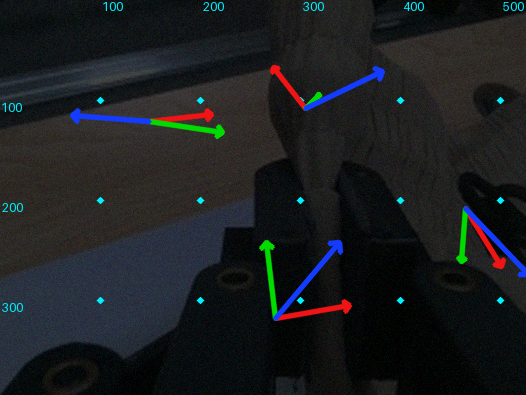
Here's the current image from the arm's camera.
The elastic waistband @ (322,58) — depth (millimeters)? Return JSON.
{"estimate_mm": 110}

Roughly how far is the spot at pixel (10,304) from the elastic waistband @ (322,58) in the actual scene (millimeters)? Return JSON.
{"estimate_mm": 185}

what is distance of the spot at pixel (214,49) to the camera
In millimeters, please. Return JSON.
{"estimate_mm": 1296}

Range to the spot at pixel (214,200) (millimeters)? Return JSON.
{"estimate_mm": 288}

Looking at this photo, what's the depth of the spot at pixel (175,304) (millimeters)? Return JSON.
{"estimate_mm": 233}

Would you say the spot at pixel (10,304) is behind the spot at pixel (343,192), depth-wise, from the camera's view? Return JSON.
{"estimate": true}

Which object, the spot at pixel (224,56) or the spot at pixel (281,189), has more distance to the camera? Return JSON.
{"estimate": "spot at pixel (224,56)"}

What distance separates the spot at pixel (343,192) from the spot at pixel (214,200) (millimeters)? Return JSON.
{"estimate_mm": 195}

